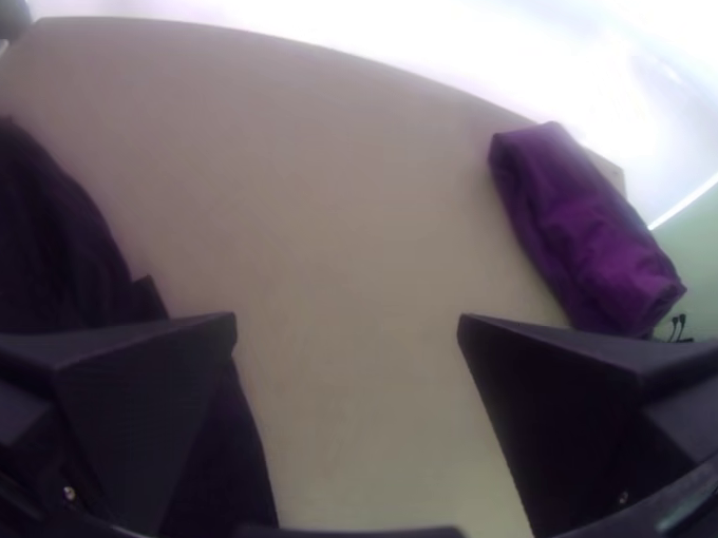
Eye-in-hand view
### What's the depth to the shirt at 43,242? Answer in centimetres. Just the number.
28.3

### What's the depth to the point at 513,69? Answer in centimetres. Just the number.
47.5

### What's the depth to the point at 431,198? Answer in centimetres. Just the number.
36.2

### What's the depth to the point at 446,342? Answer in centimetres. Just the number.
31.4

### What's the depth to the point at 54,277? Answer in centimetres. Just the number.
27.5

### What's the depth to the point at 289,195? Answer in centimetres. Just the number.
34.3

